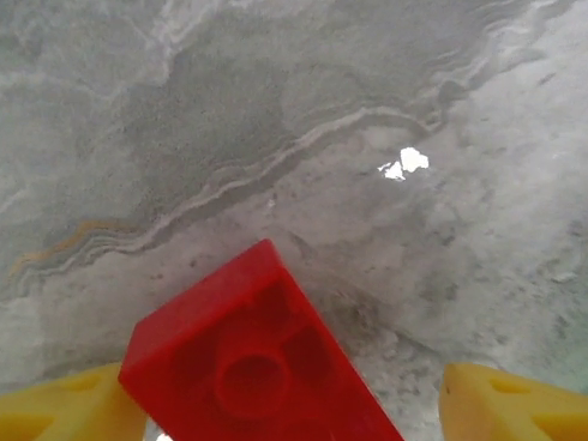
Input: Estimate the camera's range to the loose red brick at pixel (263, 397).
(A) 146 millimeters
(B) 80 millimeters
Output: B
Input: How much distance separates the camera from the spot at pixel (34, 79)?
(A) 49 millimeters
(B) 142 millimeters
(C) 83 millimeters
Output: C
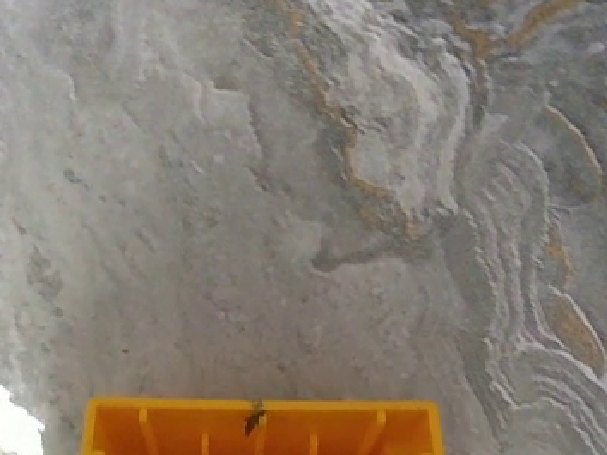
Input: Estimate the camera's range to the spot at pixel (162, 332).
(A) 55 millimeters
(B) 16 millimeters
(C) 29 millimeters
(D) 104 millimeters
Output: D
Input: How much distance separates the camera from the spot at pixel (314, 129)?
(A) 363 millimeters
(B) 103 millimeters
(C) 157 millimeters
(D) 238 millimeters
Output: B
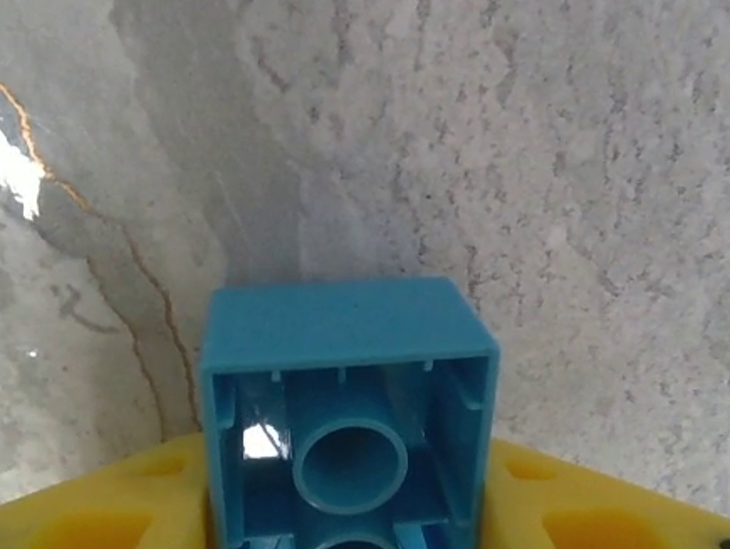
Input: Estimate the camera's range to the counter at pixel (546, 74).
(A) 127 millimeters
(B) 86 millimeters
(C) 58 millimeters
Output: B
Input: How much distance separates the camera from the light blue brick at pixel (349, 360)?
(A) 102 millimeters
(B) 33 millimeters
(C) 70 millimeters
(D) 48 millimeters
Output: C
